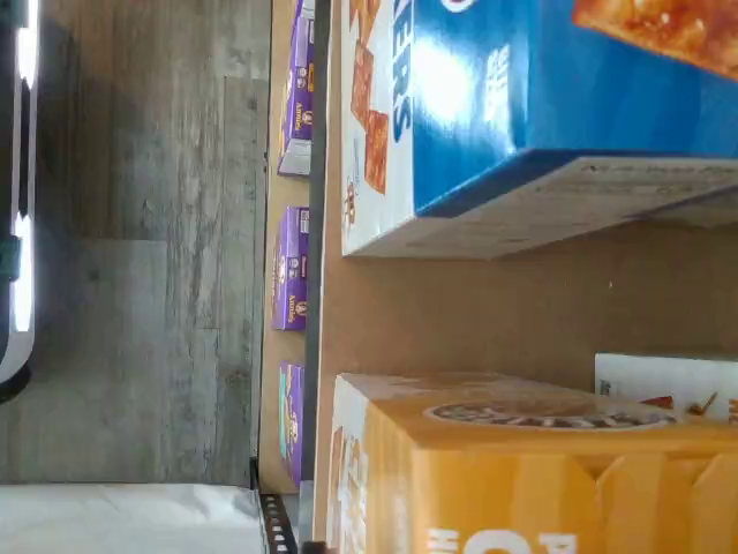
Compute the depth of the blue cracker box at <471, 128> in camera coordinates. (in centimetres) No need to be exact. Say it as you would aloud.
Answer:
fifteen centimetres
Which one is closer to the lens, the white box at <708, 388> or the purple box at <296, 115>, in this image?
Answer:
the white box
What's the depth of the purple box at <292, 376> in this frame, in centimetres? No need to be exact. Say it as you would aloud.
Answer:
eighty-two centimetres
